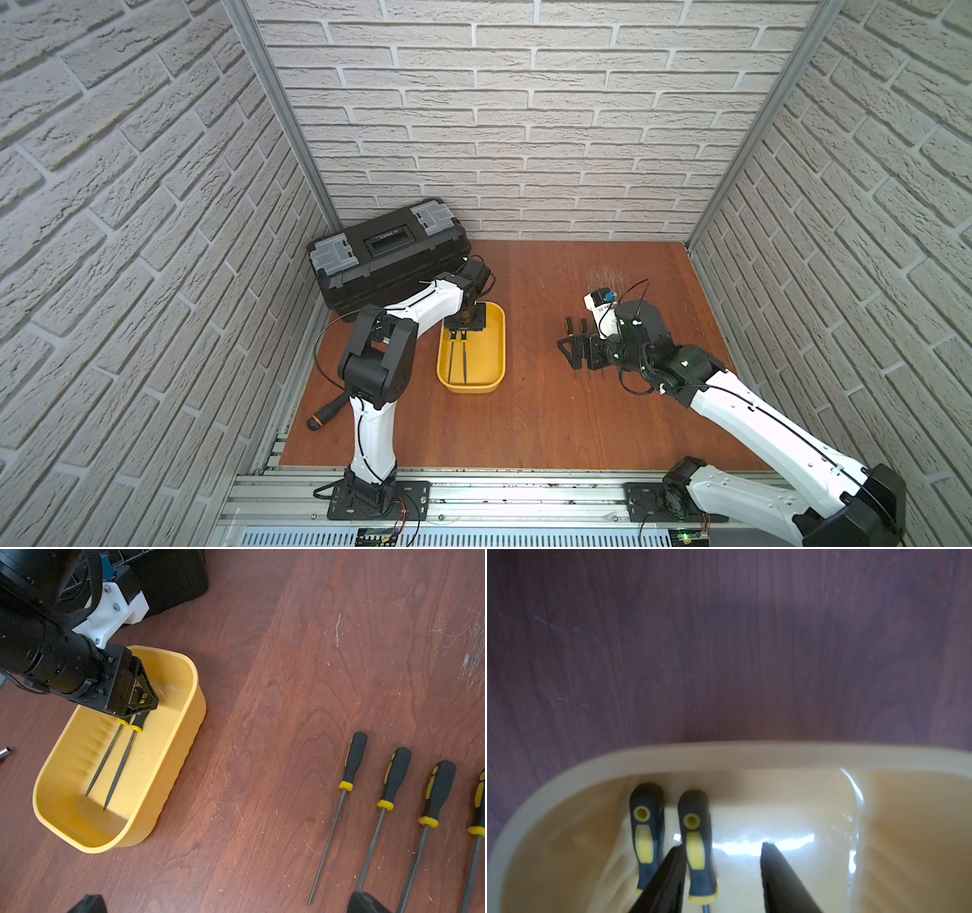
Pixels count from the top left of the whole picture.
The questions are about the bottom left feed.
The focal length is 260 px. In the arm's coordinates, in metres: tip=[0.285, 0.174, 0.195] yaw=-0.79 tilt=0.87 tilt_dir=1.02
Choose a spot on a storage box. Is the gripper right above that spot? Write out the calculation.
Storage box: at (179, 762)
Where the gripper would land: (279, 887)
Offset right in the picture: about -0.114 m
Offset up in the picture: about 0.135 m
Picture right, in the arm's axes = (cos(yaw), sin(yaw)) = (cos(-0.79), sin(-0.79)) = (0.704, -0.710)
Picture up, in the arm's axes = (-sin(yaw), cos(yaw)) = (0.710, 0.704)
Move = offset right * picture right + offset up * picture up = -0.114 * (0.704, -0.710) + 0.135 * (0.710, 0.704) = (0.016, 0.176) m
Target = tip + move = (0.285, 0.174) + (0.016, 0.176) = (0.301, 0.350) m
Distance to move = sqrt(0.016^2 + 0.176^2) = 0.177 m
Lined up (within 0.02 m)? 0.177 >= 0.02, so no
